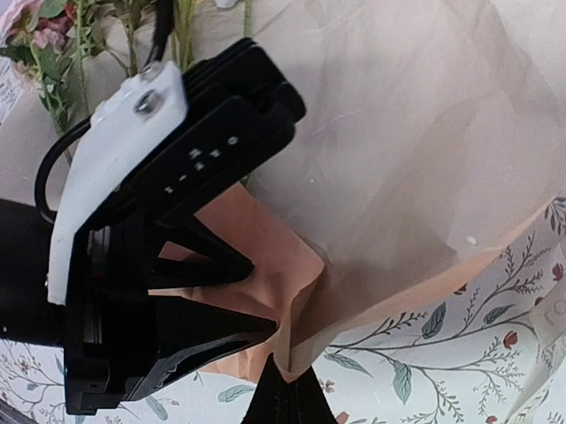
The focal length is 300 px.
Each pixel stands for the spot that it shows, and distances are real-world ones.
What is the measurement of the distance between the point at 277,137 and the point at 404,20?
20.8 cm

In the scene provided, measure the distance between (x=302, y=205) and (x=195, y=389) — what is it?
0.143 metres

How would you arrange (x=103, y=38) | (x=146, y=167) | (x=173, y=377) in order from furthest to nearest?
(x=103, y=38)
(x=173, y=377)
(x=146, y=167)

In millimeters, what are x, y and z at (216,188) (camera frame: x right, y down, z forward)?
(-17, -5, 74)

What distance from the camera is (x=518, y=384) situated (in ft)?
0.438

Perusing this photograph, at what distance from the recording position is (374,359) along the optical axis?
158mm

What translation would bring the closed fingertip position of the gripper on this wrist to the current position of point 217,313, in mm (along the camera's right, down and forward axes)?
(-28, -11, 20)

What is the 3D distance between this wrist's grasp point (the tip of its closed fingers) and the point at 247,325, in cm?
3.7

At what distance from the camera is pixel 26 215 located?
0.083 meters

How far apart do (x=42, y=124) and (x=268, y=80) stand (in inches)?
13.12

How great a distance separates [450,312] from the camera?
15.4cm

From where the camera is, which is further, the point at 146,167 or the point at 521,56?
the point at 521,56

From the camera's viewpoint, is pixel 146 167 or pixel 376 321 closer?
pixel 146 167

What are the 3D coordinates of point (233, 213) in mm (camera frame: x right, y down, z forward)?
(-32, 2, 186)

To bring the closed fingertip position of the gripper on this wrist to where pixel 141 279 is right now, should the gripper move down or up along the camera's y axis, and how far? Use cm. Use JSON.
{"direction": "up", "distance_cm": 2.9}

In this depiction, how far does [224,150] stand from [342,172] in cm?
12.5

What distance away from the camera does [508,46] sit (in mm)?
177

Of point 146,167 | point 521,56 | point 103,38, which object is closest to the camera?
point 146,167

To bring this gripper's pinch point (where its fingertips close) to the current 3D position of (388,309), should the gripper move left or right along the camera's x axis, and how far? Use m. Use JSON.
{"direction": "right", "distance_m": 0.058}

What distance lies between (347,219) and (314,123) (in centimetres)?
6.6

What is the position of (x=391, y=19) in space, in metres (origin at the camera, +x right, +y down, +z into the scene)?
(0.085, -0.151, 0.197)

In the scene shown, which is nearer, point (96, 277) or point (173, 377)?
point (96, 277)

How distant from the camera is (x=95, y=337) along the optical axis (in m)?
0.072

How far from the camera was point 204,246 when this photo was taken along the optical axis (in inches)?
5.81

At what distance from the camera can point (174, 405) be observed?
17.2cm

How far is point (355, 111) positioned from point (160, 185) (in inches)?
6.03

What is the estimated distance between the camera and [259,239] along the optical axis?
0.180 m
